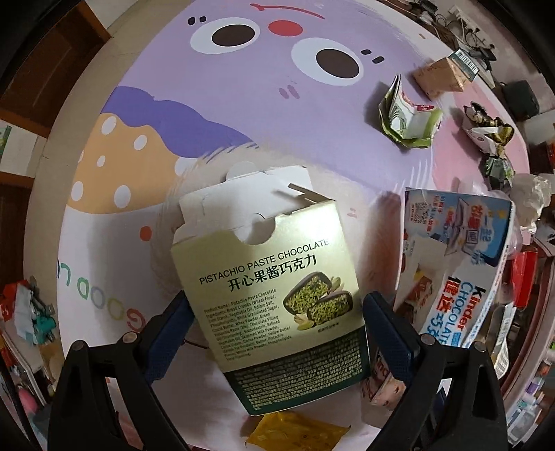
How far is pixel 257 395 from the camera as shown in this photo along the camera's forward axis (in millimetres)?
89

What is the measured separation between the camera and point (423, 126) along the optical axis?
136 millimetres

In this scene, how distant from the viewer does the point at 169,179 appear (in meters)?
0.132

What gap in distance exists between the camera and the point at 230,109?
0.134 metres

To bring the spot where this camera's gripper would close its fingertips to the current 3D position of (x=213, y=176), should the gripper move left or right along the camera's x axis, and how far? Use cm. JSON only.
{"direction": "left", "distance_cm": 4.2}

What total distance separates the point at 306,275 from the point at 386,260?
0.304ft

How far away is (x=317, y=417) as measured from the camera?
144 millimetres

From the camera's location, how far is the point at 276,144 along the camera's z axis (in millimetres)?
138

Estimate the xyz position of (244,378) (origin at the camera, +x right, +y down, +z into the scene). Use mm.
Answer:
(-16, 70, 87)

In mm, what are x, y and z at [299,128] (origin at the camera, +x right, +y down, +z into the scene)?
(16, -75, 139)

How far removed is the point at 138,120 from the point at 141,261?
11.1cm

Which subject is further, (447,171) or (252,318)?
(447,171)

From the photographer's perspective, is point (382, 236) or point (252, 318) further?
point (382, 236)

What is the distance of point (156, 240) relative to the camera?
0.435 ft

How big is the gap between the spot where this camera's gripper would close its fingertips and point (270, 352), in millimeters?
47

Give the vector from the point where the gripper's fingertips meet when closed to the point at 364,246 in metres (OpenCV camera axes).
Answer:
(0.063, -0.026, 0.015)

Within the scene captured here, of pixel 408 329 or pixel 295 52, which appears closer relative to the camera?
pixel 408 329

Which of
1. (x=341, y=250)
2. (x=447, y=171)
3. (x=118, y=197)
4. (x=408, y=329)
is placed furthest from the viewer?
(x=447, y=171)

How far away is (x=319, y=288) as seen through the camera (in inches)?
3.53

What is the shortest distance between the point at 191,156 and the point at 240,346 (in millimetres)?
122

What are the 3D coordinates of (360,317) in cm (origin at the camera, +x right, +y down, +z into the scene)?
(4.1, 4.1, 9.5)

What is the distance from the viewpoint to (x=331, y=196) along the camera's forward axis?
5.61 inches

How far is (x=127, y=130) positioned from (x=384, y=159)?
20.7 cm

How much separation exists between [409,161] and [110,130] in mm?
254

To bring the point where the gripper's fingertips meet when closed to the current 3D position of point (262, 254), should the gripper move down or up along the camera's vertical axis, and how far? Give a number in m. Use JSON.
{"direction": "up", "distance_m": 0.027}

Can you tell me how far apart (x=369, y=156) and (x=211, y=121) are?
11.9cm

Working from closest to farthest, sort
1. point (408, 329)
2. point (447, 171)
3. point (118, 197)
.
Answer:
point (408, 329)
point (118, 197)
point (447, 171)
